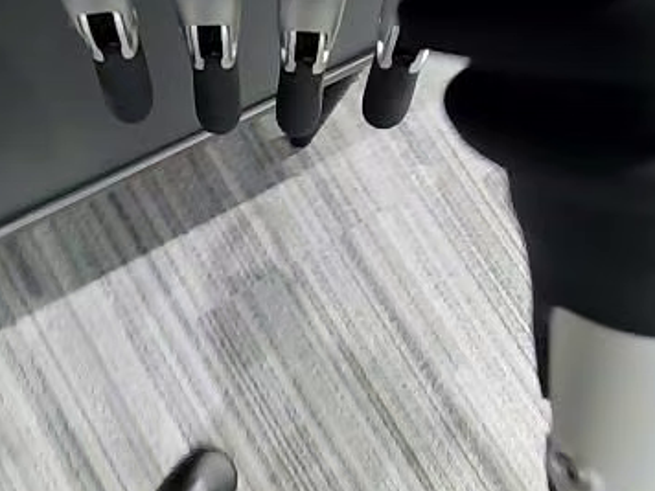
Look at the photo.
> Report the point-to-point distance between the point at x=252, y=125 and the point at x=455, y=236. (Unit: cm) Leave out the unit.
28
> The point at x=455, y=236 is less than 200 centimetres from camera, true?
Yep
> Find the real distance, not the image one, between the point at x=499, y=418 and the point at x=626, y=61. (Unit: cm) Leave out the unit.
67
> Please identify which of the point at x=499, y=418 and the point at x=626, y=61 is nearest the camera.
point at x=626, y=61
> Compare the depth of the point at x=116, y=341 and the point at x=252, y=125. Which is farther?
point at x=252, y=125
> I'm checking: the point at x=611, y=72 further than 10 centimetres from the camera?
Nope
